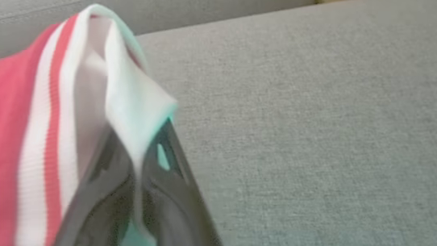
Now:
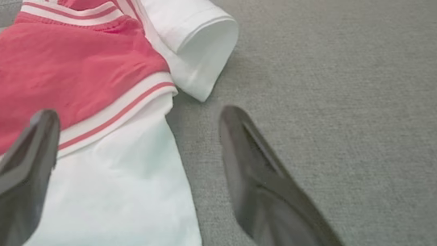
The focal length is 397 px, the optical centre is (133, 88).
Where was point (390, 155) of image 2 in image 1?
out of view
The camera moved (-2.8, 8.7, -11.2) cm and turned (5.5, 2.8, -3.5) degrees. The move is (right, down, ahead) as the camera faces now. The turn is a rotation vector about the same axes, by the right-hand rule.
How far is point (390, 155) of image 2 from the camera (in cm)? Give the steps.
In image 1: out of view, so can't triangulate
Depth by eye ≈ 21.4 cm
